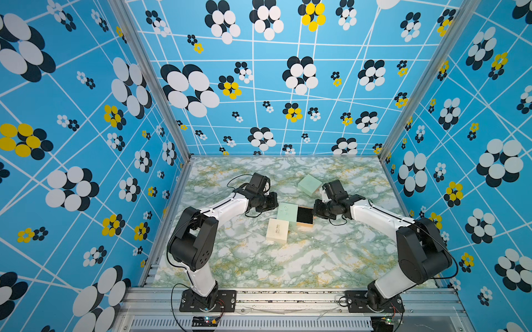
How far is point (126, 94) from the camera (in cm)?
76.6
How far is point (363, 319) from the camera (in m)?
0.722
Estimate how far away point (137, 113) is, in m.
0.834
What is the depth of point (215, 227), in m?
0.493
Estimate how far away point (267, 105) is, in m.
1.018
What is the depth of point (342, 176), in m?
1.134
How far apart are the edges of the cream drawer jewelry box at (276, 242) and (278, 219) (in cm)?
10.2
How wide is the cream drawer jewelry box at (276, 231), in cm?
9.3
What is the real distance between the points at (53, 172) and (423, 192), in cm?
133.3
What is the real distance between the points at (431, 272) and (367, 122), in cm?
82.5
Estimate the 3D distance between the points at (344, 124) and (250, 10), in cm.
68.3
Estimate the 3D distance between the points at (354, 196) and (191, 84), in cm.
84.0
